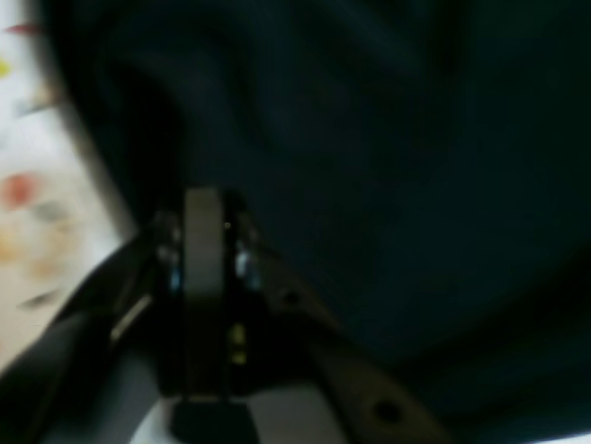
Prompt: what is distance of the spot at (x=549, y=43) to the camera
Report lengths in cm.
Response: It's roughly 21.2 cm from the lens.

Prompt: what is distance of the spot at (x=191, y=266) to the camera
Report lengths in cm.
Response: That's 9.7 cm.

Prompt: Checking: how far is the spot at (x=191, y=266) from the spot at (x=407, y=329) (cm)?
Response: 10.2 cm or so.

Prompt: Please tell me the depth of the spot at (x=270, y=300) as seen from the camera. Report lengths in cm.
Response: It's 8.6 cm away.

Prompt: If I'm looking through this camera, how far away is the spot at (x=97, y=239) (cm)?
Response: About 16.4 cm.

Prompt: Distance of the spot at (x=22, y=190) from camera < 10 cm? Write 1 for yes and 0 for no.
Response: 0

